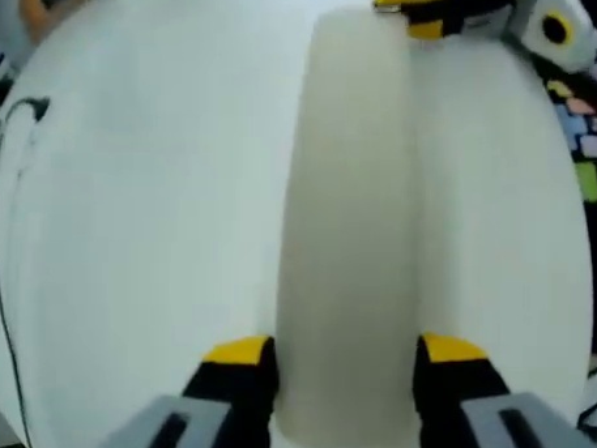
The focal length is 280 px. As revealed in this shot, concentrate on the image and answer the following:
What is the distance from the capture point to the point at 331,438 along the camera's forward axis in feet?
0.28

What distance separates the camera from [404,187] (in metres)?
0.10

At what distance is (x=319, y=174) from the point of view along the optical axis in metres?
0.11

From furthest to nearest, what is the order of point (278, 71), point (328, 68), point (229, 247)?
point (278, 71), point (229, 247), point (328, 68)

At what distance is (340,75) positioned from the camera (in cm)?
11.6

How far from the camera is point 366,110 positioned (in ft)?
0.35

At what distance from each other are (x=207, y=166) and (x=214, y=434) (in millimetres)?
142

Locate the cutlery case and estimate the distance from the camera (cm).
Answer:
[349, 221], 9.9 cm

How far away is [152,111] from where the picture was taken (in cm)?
18.2

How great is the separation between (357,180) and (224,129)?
0.10 m

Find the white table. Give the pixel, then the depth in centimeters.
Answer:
[143,195], 16.3 centimeters

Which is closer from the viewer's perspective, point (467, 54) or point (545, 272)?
point (545, 272)

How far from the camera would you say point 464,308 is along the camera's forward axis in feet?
0.39

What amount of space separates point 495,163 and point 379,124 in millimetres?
92

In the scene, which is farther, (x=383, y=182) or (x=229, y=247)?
(x=229, y=247)

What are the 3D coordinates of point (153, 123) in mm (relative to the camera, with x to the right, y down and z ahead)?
(-114, -74, 178)

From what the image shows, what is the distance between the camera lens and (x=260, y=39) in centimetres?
18.5

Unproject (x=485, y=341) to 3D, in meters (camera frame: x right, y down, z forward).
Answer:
(0.097, 0.065, 0.111)

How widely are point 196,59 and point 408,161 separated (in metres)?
0.20
